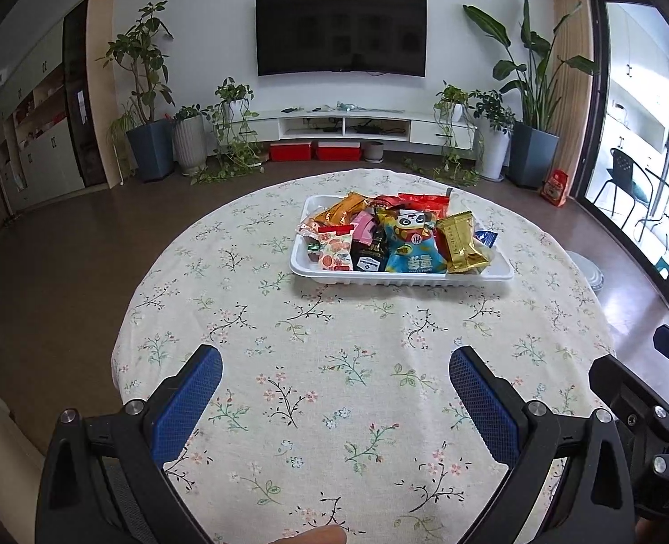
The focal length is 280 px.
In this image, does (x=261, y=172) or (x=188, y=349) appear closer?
(x=188, y=349)

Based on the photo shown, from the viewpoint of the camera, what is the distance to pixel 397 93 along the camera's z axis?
1877 mm

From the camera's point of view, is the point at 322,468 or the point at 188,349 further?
the point at 188,349

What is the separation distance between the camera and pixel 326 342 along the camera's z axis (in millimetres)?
261

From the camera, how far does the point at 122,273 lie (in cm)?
111.3

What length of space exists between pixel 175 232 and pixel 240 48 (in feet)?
5.29

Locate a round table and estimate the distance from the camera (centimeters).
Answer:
(344, 386), 22.3 centimeters

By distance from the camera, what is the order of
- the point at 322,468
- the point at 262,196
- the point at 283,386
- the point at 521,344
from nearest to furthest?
1. the point at 322,468
2. the point at 283,386
3. the point at 521,344
4. the point at 262,196

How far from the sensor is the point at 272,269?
13.62 inches

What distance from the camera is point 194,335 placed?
26.0 centimetres

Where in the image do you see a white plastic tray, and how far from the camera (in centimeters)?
[400,278], 28.9 centimeters

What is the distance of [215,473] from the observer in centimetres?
15.5

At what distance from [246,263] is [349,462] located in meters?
0.27

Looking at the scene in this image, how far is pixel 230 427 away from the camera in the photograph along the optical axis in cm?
18.8

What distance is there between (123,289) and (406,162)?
2.08 meters

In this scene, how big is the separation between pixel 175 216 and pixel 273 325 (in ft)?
5.24

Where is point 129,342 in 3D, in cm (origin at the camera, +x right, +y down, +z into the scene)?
(-23.0, 8.0, 24.2)

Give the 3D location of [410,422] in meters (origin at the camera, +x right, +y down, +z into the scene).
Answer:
(0.061, 0.122, 0.194)

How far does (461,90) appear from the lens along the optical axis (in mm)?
1750
